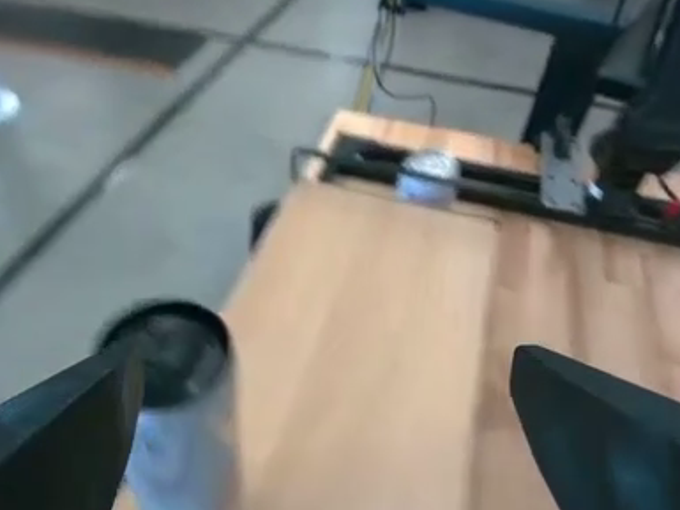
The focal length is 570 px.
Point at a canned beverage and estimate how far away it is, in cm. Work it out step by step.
Location: (435, 165)
Endpoints: (402, 173), (458, 181)
Span in the image = sqrt((458 - 402)**2 + (181 - 173)**2) = 57 px
Actual span ~ 6.2 cm
Distance = focal length * actual span / span in the image = 570 * 6.2 / 57 = 62.0 cm
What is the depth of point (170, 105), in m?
2.670
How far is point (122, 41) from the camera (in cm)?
315.1
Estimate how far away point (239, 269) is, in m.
1.903
